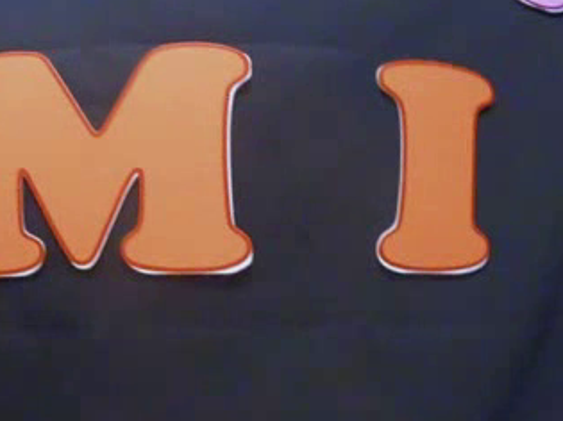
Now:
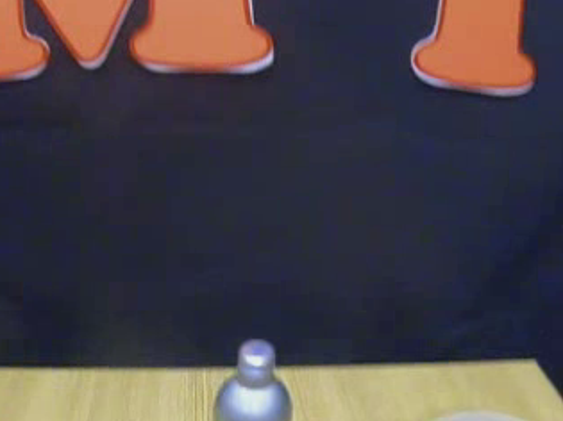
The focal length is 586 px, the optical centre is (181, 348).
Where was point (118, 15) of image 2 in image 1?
[111, 215]
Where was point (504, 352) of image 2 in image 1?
out of view
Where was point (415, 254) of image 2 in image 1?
out of view
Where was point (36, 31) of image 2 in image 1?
[34, 228]
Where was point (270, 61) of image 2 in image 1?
[250, 263]
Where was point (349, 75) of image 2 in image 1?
[321, 270]
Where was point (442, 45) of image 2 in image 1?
[404, 231]
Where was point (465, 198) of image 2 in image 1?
[433, 376]
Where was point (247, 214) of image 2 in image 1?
[230, 407]
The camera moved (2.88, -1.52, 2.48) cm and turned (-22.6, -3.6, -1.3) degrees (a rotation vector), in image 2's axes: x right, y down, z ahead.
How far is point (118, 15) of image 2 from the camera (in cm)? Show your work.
Same point in image 1: (111, 215)
Lens distortion: too large to triangulate
Estimated depth: about 51.0 cm
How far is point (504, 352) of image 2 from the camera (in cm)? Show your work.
Same point in image 1: out of view, so can't triangulate
Estimated depth: about 74.3 cm
